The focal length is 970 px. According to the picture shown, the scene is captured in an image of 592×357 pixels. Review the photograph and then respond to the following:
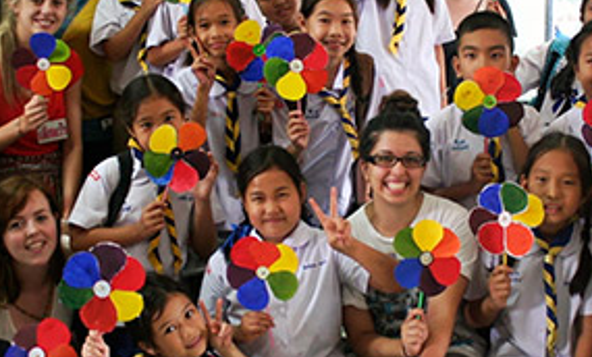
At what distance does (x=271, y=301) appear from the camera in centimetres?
251

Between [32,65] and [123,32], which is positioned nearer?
[32,65]

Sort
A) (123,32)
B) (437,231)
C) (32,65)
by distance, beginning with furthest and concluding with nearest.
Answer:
(123,32) → (32,65) → (437,231)

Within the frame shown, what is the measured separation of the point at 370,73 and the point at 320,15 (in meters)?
0.38

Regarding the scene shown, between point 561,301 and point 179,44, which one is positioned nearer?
point 561,301

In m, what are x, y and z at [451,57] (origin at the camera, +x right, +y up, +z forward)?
(0.60, 0.47, 3.71)

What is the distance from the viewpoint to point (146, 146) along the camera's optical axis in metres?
2.65

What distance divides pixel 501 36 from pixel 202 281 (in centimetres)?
115

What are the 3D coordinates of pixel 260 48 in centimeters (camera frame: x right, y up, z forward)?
(-10, 36, 272)

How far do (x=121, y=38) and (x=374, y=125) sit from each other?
104 cm

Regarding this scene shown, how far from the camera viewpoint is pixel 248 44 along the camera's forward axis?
272 cm

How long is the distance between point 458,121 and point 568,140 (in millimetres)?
507

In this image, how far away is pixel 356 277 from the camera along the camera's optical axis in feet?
8.31

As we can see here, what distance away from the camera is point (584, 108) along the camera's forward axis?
8.08 ft

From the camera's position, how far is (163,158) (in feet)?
8.04

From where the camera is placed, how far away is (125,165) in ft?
8.98

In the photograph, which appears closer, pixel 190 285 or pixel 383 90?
pixel 190 285

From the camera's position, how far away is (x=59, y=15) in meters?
2.87

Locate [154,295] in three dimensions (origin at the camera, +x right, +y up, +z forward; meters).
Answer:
(-0.33, -0.28, 2.32)

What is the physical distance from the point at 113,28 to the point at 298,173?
1.00 metres

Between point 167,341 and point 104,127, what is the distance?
118 cm

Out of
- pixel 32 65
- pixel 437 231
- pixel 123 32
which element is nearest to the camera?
pixel 437 231

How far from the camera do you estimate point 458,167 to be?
2899mm
